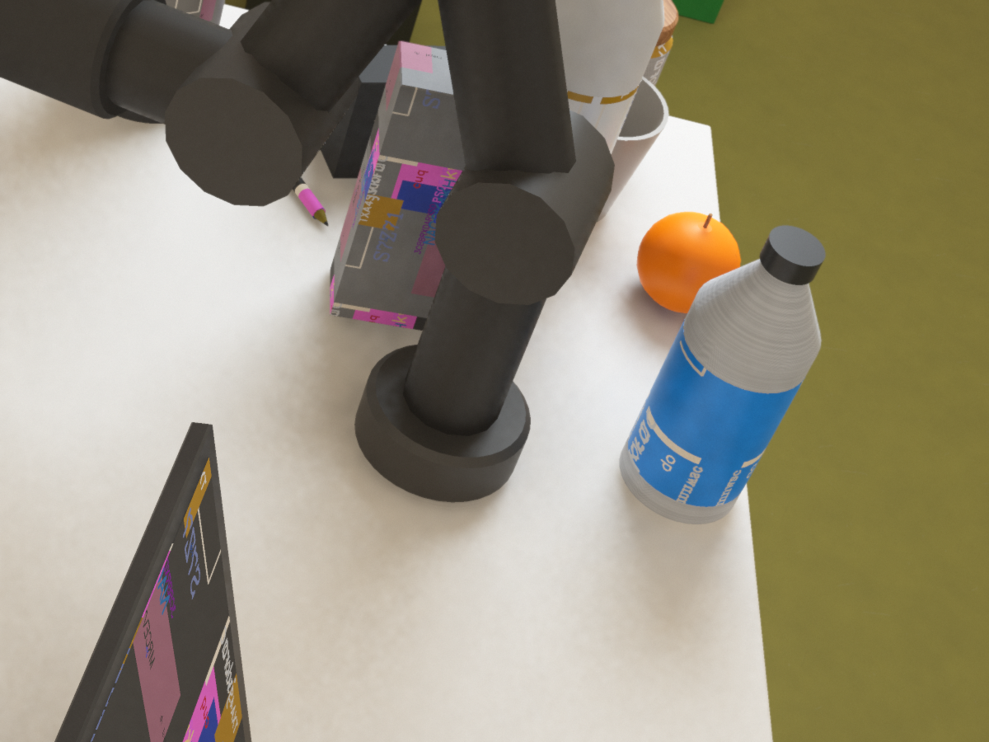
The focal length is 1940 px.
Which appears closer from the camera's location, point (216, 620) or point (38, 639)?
point (216, 620)

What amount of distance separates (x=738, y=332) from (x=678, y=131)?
0.38 m

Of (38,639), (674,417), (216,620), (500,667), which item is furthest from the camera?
(674,417)

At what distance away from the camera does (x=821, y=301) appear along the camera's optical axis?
8.932ft

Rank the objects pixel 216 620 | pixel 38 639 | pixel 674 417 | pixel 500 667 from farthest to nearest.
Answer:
pixel 674 417
pixel 500 667
pixel 38 639
pixel 216 620

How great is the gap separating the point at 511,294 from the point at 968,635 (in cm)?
156.2

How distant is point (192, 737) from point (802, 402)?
1.90 metres

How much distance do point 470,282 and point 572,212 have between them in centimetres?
6.4

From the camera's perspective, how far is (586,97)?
1.05 meters

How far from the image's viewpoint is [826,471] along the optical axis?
8.106ft

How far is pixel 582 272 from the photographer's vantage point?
1188mm

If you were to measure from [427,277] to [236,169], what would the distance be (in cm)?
20.5

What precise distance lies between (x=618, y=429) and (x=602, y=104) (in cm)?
18.3

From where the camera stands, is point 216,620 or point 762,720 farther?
point 762,720

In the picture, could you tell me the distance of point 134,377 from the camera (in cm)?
102.0

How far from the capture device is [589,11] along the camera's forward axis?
1024 mm

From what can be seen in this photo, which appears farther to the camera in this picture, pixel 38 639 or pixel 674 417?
pixel 674 417

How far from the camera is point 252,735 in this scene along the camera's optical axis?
0.88m

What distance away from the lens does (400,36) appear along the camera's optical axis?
2.69m

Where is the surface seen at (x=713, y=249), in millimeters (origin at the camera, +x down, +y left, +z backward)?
(-72, -130, -1150)

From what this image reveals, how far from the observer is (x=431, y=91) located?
99.0cm

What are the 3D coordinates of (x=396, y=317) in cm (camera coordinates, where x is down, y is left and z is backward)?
(-3.0, 5.5, -110.0)

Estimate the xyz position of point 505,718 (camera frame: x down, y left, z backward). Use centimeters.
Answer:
(16.7, -0.5, -93.0)
